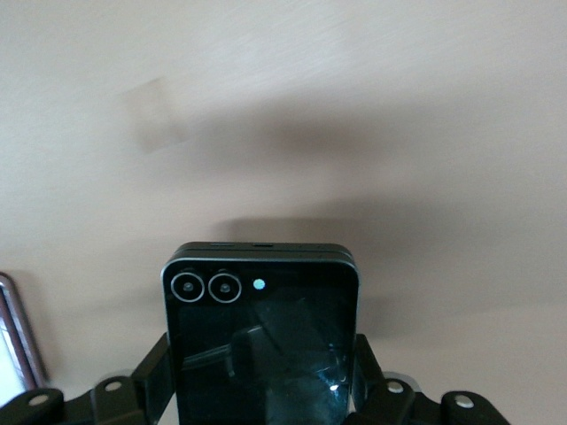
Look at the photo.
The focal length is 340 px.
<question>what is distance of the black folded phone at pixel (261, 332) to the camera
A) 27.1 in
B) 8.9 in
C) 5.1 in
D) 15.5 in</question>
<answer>C)</answer>
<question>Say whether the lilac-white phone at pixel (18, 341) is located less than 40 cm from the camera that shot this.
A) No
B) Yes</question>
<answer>B)</answer>
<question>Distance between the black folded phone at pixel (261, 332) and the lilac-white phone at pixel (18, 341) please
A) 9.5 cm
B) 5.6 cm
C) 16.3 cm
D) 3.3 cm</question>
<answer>C)</answer>
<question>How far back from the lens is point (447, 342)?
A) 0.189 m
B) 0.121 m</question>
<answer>A)</answer>
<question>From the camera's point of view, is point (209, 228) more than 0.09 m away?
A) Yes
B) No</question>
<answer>A)</answer>
